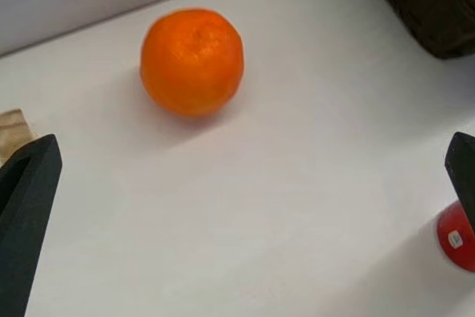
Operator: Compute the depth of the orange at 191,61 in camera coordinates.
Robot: Its depth is about 34.4 centimetres.
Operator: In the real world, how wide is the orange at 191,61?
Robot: Looks like 7.2 centimetres.
